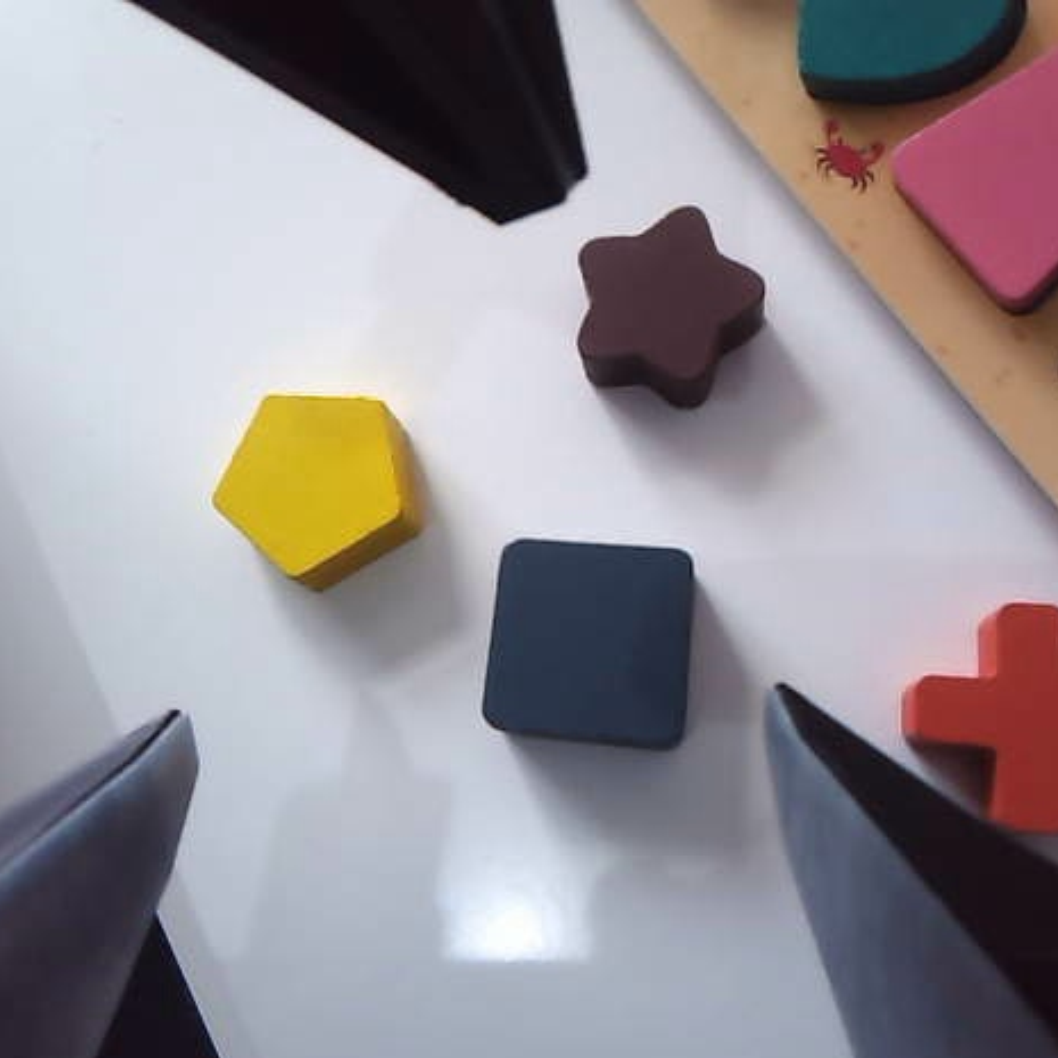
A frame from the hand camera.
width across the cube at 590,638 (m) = 0.033
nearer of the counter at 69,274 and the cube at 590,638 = cube
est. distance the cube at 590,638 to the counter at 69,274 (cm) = 14.0
